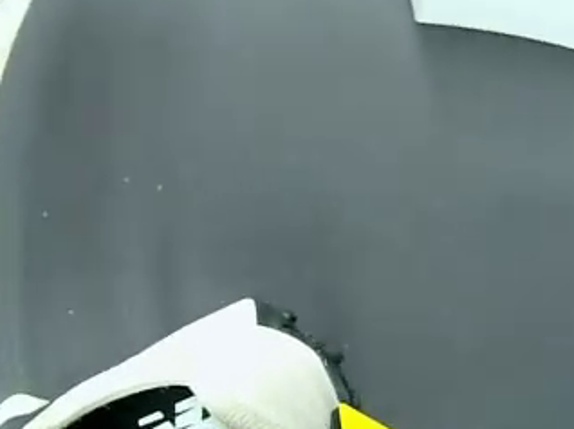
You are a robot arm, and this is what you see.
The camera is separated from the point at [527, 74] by 24.6 centimeters.
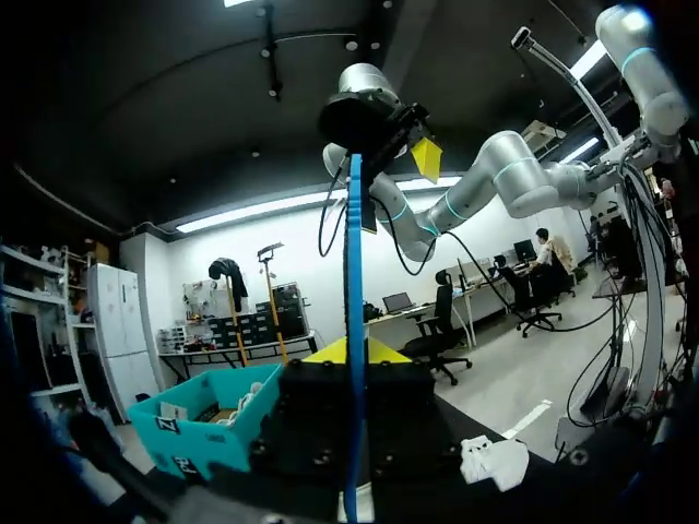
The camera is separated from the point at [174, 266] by 294.8 centimeters.
